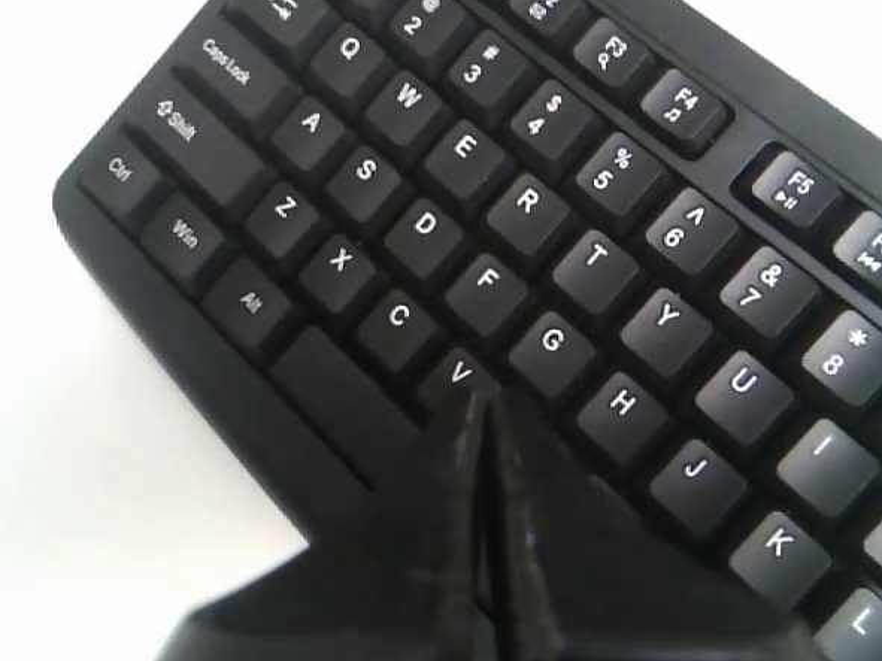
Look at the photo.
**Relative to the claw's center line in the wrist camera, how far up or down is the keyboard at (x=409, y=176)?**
Up by 35 millimetres.

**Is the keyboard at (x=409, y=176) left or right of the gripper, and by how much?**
Left by 16 millimetres.

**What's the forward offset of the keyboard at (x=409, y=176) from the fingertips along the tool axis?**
About 66 millimetres.

